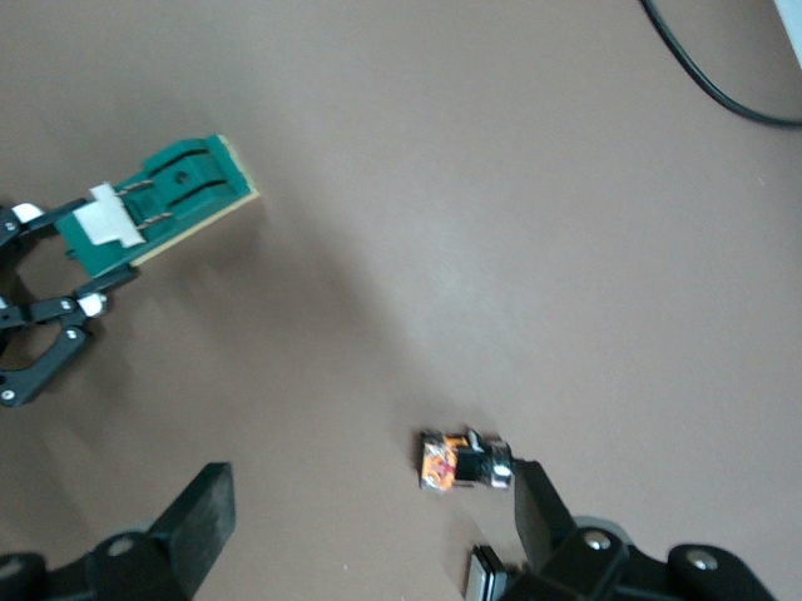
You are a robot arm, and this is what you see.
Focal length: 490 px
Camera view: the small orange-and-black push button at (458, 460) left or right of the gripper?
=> Right.
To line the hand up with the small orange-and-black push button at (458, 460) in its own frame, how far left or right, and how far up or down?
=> 5.1 centimeters right, 7.4 centimeters down.
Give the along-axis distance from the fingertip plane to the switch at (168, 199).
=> 14.8 centimeters.
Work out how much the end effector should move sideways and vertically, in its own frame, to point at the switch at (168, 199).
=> 13.3 centimeters left, 10.7 centimeters up.
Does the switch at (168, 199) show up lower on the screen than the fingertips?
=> No.
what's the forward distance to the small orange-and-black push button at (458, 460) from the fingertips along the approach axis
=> 17.5 centimeters.
